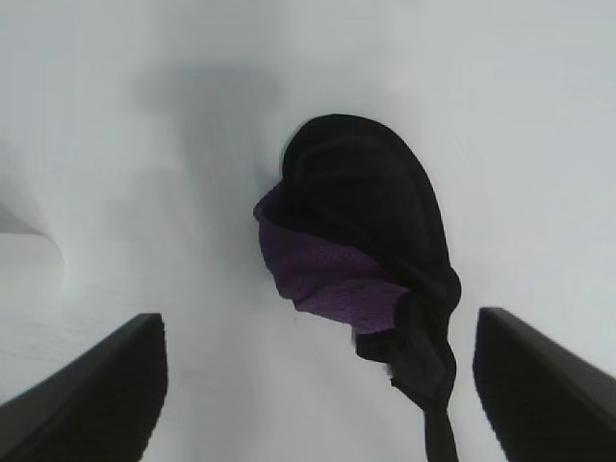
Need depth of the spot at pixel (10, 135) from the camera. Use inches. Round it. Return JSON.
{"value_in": 14}
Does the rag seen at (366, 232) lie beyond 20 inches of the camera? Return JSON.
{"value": false}
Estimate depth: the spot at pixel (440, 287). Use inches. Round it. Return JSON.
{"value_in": 11}
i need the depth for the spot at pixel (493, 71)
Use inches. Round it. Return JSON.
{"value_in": 11}
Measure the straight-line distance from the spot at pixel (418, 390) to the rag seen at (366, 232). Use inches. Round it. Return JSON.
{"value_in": 4}
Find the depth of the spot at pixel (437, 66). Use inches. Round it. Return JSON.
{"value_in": 11}
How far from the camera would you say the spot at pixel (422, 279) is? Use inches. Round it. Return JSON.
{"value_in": 11}
